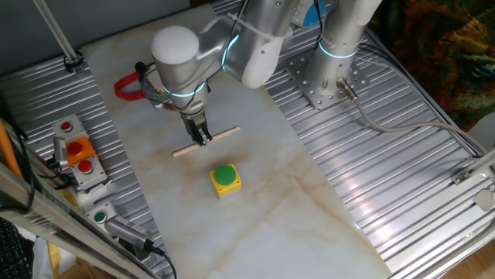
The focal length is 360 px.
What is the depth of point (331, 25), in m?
1.005
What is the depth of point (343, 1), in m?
0.919
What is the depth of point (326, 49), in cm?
107.7
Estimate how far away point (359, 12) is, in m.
0.915
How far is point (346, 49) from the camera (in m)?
1.051
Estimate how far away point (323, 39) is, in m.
1.063
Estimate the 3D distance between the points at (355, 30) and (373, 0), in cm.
10.5
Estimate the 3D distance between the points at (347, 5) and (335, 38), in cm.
11.8
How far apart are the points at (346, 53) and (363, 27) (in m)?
0.095
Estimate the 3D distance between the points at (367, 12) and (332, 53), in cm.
16.8
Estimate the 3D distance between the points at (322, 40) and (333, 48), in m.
0.042
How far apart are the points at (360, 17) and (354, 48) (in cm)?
14.1
